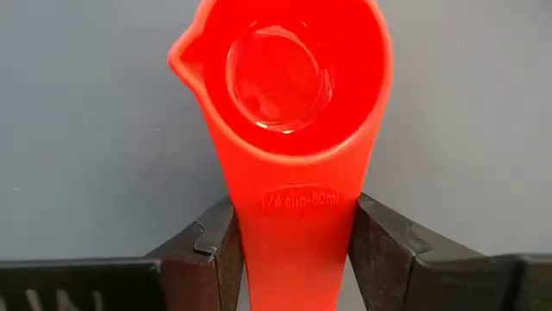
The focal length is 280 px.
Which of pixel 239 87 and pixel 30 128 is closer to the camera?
pixel 239 87

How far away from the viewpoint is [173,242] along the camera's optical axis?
65 mm

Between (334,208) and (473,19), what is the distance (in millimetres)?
125

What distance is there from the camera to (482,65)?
0.136 meters

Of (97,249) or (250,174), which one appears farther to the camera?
(97,249)

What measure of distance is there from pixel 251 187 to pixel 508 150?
0.131 m

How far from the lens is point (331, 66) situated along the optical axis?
0.306ft

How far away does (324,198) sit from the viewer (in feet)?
0.281

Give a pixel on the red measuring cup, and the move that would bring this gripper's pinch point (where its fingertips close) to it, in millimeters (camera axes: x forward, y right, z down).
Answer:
(289, 113), offset (-13, -6, -33)

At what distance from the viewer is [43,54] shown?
0.121 metres

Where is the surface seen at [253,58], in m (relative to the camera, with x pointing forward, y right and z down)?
(0.092, -0.007, -0.032)

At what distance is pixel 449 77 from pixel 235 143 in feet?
0.380

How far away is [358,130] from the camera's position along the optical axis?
0.269ft

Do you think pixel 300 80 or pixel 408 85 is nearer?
pixel 300 80

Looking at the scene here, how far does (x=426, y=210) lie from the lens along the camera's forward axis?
5.12 inches

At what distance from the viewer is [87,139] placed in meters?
0.121

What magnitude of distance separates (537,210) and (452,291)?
0.129 metres

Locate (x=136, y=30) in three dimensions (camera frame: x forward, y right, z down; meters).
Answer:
(0.125, -0.062, -0.056)
